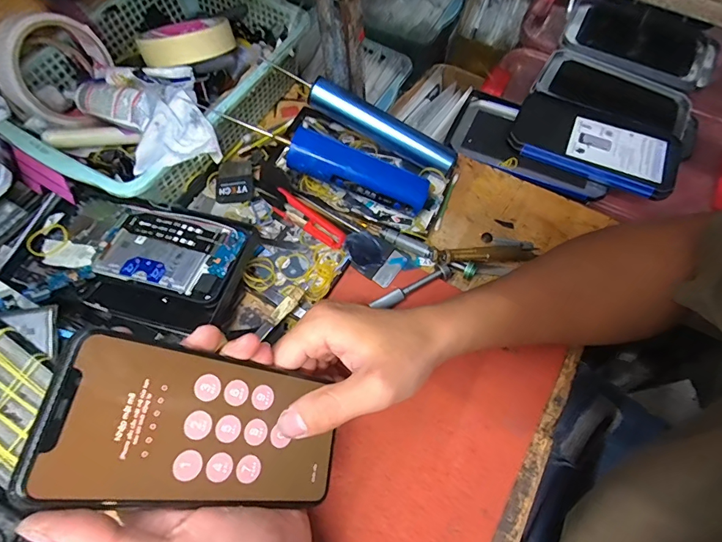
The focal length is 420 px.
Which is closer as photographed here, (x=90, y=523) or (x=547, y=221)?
(x=90, y=523)

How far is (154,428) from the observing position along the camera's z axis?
0.213 meters

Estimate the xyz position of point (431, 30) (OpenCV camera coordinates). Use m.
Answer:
(0.113, -0.380, 0.650)

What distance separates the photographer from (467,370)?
0.340m

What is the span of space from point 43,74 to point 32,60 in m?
0.013

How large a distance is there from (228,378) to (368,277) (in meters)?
0.170

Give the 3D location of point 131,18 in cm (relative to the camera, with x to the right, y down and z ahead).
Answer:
(-24.2, -26.9, 46.2)

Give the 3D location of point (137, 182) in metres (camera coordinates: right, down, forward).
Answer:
(-0.179, -0.072, 0.351)

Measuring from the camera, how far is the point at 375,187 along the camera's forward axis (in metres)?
0.384

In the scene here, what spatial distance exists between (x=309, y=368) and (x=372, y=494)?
0.360 ft

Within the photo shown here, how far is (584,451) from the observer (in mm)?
457

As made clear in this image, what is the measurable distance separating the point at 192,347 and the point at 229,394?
34mm

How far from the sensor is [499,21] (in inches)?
25.30

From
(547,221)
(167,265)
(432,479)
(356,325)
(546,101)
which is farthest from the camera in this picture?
(546,101)

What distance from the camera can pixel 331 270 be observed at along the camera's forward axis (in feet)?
1.269

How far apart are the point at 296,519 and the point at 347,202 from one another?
27.8cm

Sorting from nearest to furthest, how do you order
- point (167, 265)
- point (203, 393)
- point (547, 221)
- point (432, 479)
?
point (203, 393) → point (432, 479) → point (167, 265) → point (547, 221)

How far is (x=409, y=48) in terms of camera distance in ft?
2.196

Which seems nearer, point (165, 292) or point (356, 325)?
point (356, 325)

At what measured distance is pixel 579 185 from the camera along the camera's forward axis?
42.6cm

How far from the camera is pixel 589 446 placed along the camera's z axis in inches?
18.01

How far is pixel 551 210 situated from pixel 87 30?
18.43 inches

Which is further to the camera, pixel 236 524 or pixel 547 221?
pixel 547 221
